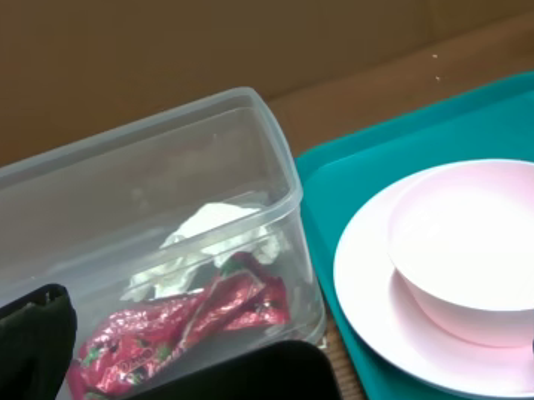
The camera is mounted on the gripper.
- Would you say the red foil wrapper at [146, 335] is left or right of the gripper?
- Left.
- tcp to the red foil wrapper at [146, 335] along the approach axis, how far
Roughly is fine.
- 0.14 m.
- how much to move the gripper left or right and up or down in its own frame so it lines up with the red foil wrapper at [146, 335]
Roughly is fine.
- Left: 0.10 m, down: 0.16 m.
